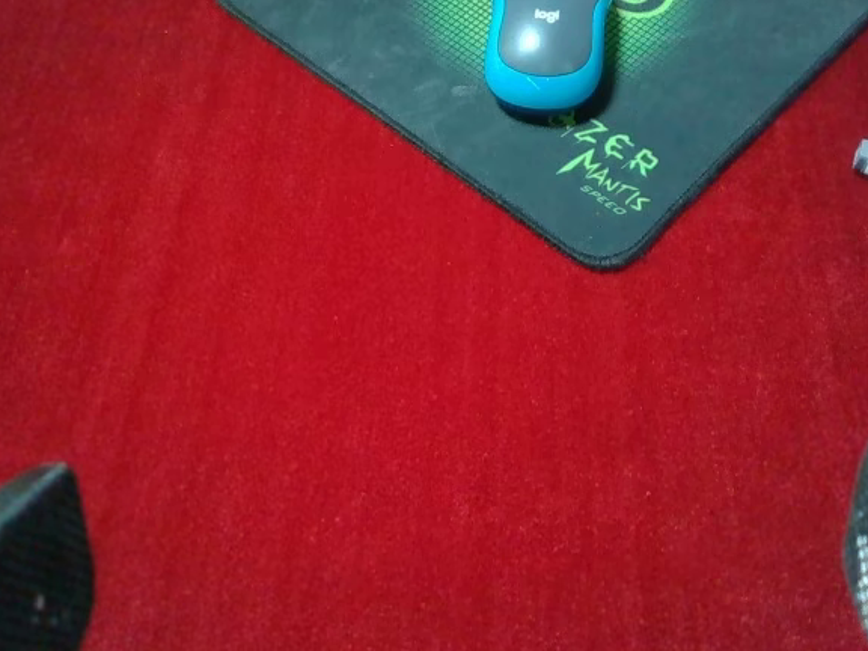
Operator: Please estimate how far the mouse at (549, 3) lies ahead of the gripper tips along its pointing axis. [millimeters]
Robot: 340 mm
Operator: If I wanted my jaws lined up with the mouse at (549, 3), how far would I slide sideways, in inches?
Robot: right: 2.1 in
